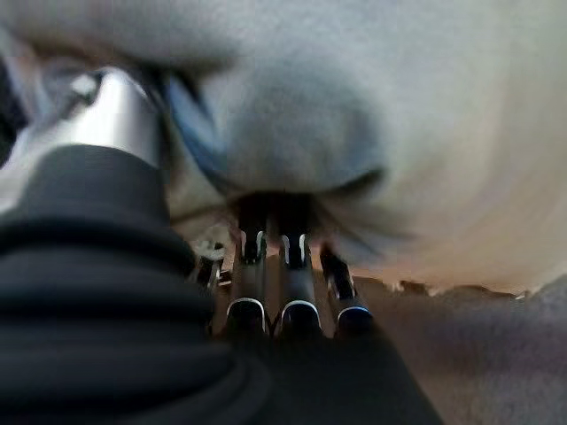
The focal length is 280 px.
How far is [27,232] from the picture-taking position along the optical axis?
0.047 metres

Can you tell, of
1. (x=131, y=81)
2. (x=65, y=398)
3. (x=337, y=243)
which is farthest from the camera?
(x=337, y=243)

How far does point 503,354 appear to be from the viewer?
258mm

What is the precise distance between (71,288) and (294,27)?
0.068 m

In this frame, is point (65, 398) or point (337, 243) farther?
point (337, 243)

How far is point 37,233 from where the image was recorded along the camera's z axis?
4.8cm

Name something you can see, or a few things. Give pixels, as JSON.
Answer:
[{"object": "cloth", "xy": [354, 88]}]

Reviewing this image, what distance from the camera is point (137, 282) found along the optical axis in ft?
0.168

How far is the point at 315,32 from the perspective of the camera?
6.5 cm

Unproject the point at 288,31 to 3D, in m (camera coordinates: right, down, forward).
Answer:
(0.006, -0.038, 0.064)

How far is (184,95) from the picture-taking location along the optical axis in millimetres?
79

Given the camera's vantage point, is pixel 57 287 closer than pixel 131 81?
Yes

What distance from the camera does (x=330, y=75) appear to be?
0.223 ft

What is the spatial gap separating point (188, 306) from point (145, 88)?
59 millimetres

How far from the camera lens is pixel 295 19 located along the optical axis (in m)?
0.064

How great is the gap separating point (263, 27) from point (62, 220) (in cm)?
5.7

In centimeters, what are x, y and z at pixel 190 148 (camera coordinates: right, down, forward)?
(-2.2, -1.5, 8.6)
